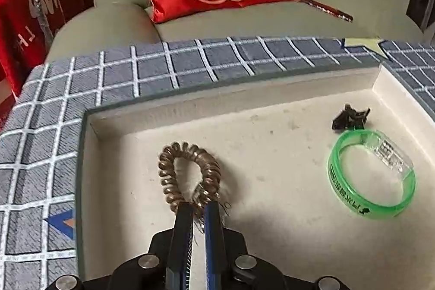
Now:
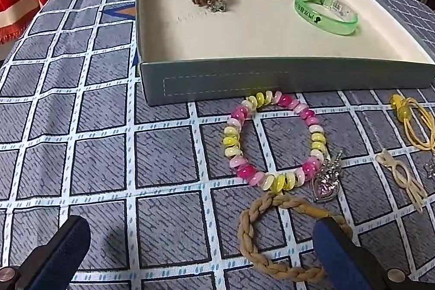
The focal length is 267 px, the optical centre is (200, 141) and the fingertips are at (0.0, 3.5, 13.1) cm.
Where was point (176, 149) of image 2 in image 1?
out of view
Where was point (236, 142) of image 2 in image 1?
out of view
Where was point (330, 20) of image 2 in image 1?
[381, 199]
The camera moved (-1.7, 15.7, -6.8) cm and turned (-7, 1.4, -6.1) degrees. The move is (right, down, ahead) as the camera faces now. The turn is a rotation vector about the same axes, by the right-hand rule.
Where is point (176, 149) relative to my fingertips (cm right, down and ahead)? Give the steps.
Same point in image 1: out of view, so can't triangulate
Depth ~ 15.2 cm
Right of the camera = (x - centre x) * depth / focal length = (176 - 200) * 15.2 / 267 = -1.4 cm
Down from the camera = (y - centre y) * depth / focal length = (149 - 141) * 15.2 / 267 = 0.5 cm
From the fingertips = (right, down, depth) - fingertips = (-1.4, 0.5, 15.2) - (0.0, 3.5, 13.1) = (-1.4, -3.0, 2.1) cm
Between the fingers? no
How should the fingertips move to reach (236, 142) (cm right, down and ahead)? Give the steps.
Same point in image 1: out of view, so can't triangulate
Depth ~ 14.7 cm
Right of the camera = (x - centre x) * depth / focal length = (236 - 200) * 14.7 / 267 = 2.0 cm
Down from the camera = (y - centre y) * depth / focal length = (142 - 141) * 14.7 / 267 = 0.1 cm
From the fingertips = (right, down, depth) - fingertips = (2.0, 0.1, 14.7) - (0.0, 3.5, 13.1) = (2.0, -3.4, 1.6) cm
Between the fingers? no
